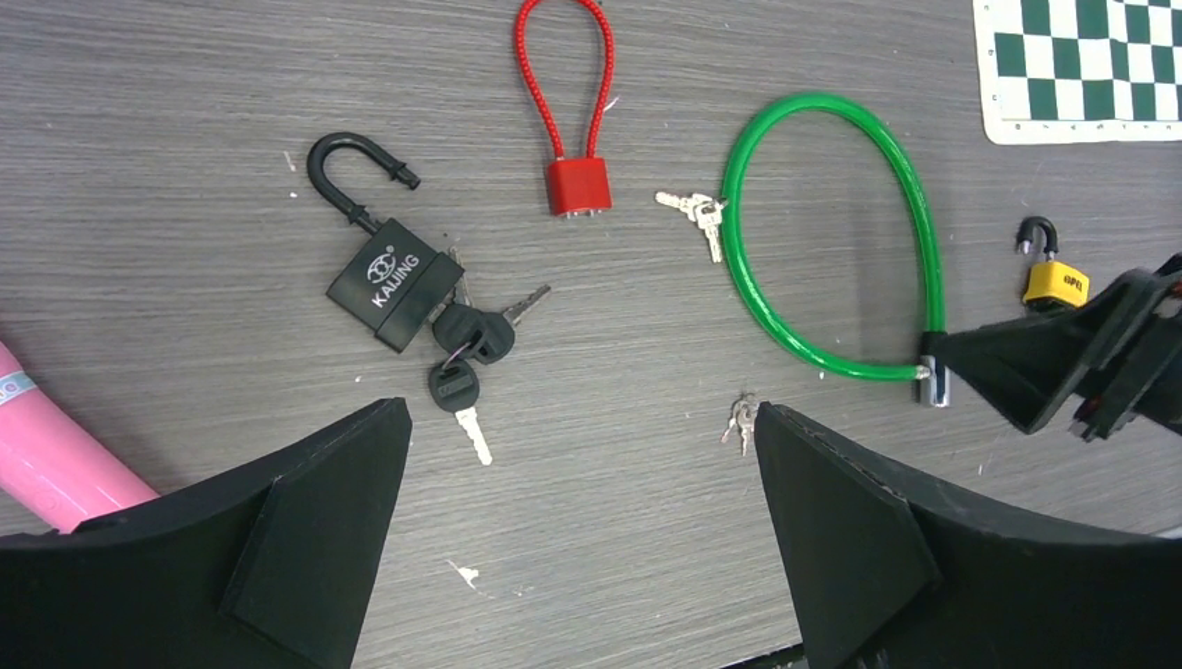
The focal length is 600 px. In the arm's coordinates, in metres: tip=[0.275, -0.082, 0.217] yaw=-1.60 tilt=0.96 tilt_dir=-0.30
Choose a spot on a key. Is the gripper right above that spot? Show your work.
Key: pixel (453, 383)
Going straight down, the gripper lands at: (455, 382)
Gap right in the image: about -0.001 m
Gap up in the image: about -0.001 m
Image right, in the arm's axes = (cos(yaw), sin(yaw)) = (cos(-1.60), sin(-1.60)) = (-0.029, -1.000)
Image up, in the arm's axes = (-sin(yaw), cos(yaw)) = (1.000, -0.029)
Move = gap right * image right + gap up * image up = -0.001 * (-0.029, -1.000) + (-0.001) * (1.000, -0.029) = (-0.001, 0.001) m
New position = tip + move = (0.275, -0.082) + (-0.001, 0.001) = (0.274, -0.081) m
Distance to move = sqrt((-0.001)^2 + 0.001^2) = 0.001 m
Lined up (within 0.02 m)? 0.001 < 0.02, so yes
